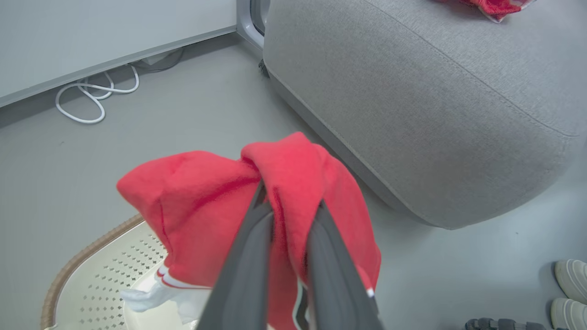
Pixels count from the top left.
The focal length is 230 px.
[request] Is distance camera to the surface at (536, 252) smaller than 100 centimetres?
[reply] yes
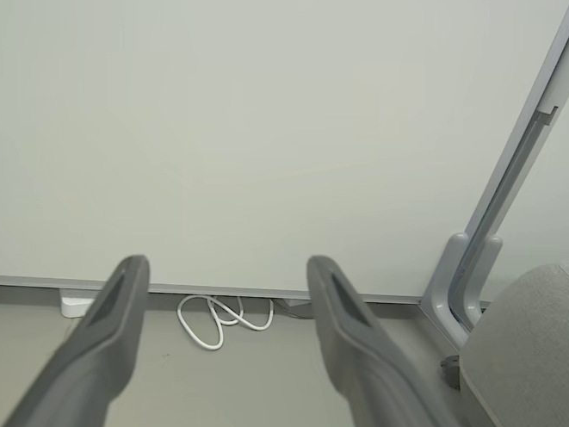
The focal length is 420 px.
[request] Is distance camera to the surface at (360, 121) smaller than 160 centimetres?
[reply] yes
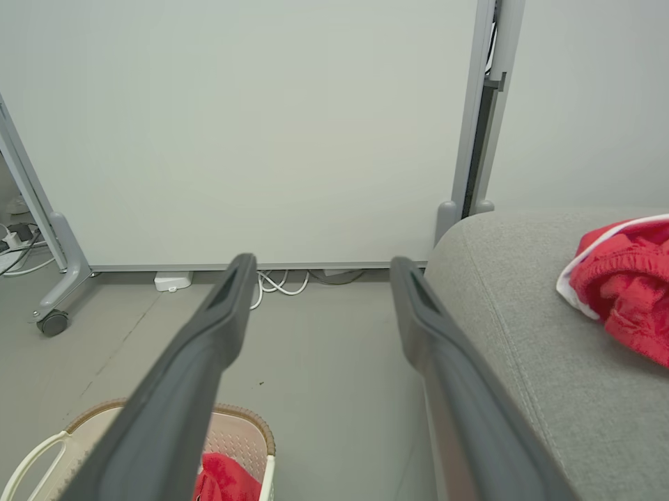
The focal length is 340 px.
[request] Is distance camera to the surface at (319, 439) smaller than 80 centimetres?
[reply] yes
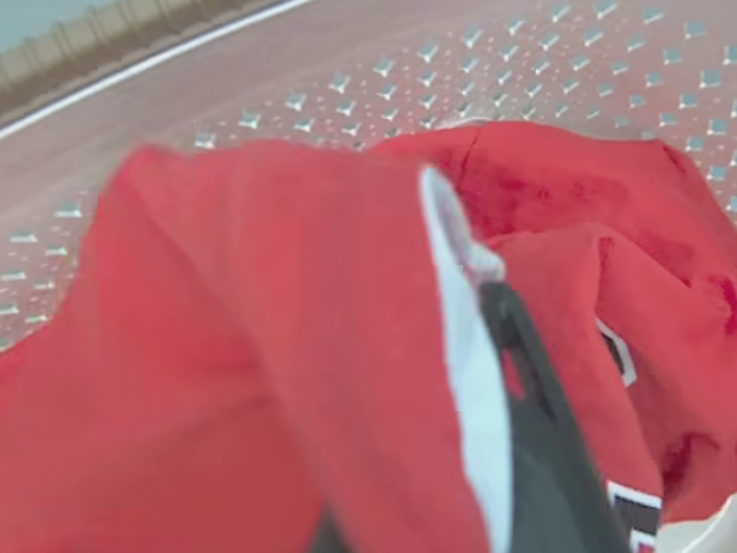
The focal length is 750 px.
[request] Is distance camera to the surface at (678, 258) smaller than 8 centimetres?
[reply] no
